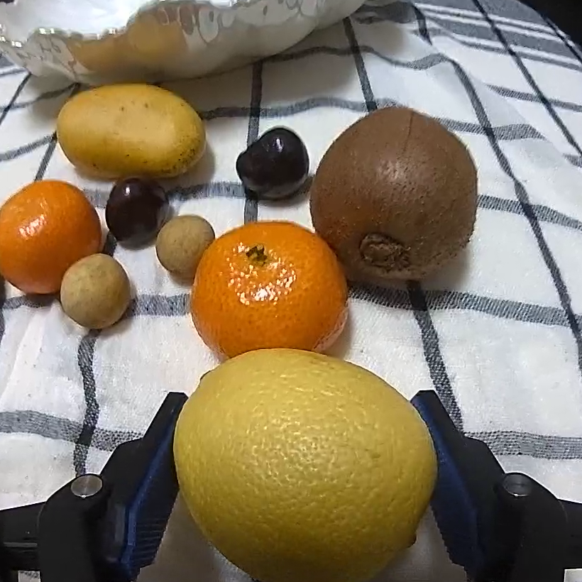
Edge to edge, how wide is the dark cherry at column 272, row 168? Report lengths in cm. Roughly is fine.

3cm

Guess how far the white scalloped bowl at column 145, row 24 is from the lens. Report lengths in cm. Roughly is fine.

15cm

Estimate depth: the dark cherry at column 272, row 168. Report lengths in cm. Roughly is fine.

16cm

